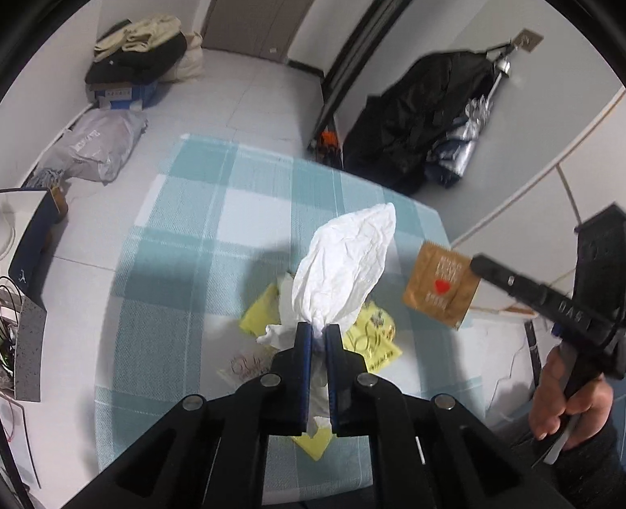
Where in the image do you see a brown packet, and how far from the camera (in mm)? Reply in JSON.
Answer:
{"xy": [439, 286], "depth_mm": 196}

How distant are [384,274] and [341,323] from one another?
0.17 m

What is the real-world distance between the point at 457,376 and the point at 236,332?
0.888 ft

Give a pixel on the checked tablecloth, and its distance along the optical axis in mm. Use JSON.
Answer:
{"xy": [175, 286], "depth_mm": 180}

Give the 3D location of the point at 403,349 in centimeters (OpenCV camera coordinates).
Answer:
(9.8, 10.2, 24.2)

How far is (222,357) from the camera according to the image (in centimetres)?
17.0

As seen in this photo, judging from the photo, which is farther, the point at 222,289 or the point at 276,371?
the point at 222,289

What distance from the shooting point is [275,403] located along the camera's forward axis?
66mm

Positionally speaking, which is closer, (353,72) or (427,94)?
(427,94)

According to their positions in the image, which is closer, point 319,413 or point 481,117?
point 319,413

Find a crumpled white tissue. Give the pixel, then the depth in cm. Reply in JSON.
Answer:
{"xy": [344, 270], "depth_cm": 12.9}

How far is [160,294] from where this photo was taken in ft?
0.56

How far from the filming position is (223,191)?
24.9 centimetres

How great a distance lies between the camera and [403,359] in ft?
0.77

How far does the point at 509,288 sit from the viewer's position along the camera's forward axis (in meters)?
0.14

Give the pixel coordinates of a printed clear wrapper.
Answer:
[246,365]

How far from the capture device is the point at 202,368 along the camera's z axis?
0.521ft

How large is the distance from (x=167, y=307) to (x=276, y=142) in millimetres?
1043

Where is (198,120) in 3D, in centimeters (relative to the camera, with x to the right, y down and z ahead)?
(-51.8, -62.1, 93.8)

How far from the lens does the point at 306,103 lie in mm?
1415

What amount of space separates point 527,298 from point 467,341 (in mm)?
196
